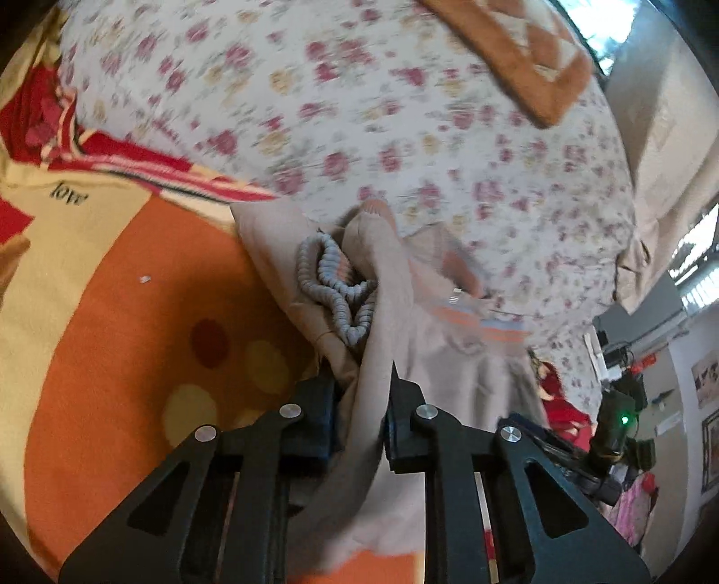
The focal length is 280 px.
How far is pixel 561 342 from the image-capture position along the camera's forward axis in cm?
54.3

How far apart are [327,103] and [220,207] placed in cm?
14.4

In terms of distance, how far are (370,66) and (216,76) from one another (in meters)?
0.157

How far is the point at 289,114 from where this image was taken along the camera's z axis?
0.218m

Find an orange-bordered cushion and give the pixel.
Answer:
[517,50]

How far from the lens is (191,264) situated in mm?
178

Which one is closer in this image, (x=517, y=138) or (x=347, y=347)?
(x=347, y=347)

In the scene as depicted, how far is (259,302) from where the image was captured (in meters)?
0.201

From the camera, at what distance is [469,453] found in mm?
60

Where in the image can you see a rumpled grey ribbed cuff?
(337, 288)

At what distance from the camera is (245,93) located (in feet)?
0.641

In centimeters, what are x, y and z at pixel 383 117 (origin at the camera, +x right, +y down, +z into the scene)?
(2.8, -18.5, 24.7)

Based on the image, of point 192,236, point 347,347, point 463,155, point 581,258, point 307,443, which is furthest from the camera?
point 581,258

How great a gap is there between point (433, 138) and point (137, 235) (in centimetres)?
30.6

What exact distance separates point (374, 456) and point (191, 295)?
155mm

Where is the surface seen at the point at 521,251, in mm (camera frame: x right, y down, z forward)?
(269, -70, 388)

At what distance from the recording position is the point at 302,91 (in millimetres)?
212

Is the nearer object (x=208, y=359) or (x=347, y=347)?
(x=347, y=347)

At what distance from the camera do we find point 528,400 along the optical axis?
0.309 metres
